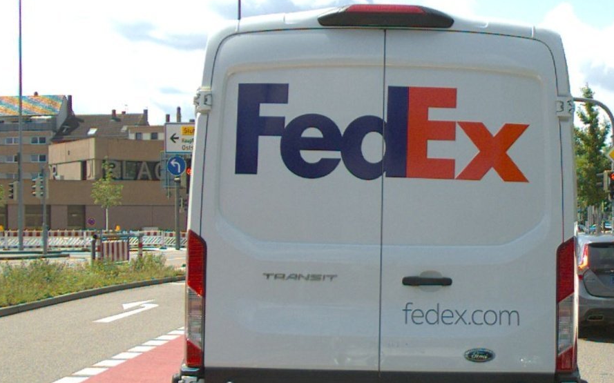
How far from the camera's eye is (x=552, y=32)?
17.7ft

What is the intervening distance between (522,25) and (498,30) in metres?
0.12

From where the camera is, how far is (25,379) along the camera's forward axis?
11.2 m

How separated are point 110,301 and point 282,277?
55.0ft

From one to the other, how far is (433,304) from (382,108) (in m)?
0.93

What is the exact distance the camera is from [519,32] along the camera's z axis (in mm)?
5390

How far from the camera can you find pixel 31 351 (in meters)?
13.5

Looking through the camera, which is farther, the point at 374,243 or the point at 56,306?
the point at 56,306

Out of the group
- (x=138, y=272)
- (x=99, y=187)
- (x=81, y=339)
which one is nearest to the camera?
(x=81, y=339)

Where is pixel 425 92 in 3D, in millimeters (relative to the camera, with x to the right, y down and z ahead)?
(569, -458, 5380)

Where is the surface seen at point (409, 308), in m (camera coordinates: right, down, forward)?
(0.48, 0.53, 5.24)

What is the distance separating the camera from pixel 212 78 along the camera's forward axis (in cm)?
547

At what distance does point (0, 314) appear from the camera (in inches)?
708

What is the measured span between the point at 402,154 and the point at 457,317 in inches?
31.0

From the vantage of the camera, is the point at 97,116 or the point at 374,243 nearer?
the point at 374,243

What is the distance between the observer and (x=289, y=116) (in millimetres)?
5427

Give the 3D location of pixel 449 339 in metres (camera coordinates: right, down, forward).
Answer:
(0.67, 0.66, 5.18)

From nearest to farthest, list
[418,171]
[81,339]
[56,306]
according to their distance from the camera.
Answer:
[418,171] → [81,339] → [56,306]

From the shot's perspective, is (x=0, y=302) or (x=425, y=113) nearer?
(x=425, y=113)

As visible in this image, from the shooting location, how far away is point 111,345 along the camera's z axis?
14278 mm

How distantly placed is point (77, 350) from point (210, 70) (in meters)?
8.95

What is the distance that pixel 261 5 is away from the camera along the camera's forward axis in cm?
533

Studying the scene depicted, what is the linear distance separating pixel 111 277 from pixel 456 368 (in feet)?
68.7
